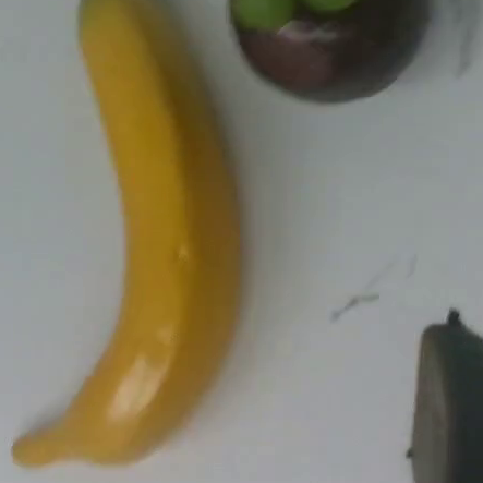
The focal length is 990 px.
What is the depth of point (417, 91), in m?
0.337
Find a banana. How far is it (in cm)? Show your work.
Location: (149, 378)
Edges: (112, 463), (177, 38)
Size in the image = √((177 − 112)² + (463 − 38)²) = 430 px
True size ≈ 15.0 cm
Distance = focal length × true size / size in the image = 990 × 15.0 / 430 = 34.5 cm
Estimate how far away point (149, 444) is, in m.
0.333
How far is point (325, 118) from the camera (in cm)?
34.8
